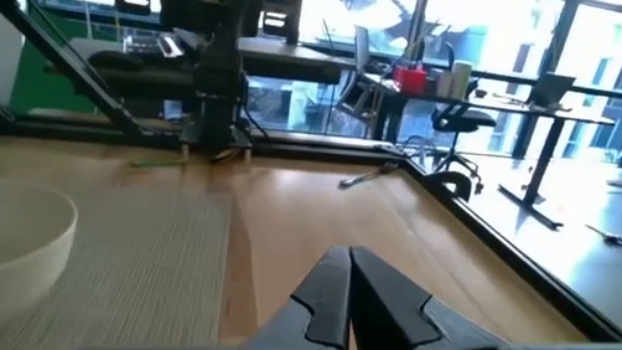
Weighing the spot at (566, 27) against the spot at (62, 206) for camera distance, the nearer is the spot at (62, 206).
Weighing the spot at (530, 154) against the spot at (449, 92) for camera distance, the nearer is the spot at (449, 92).
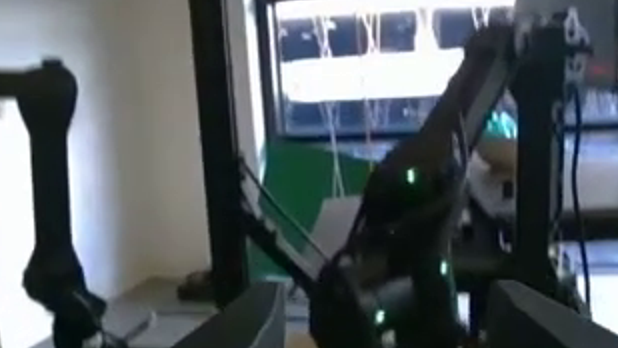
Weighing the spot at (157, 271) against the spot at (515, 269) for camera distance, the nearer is the spot at (515, 269).
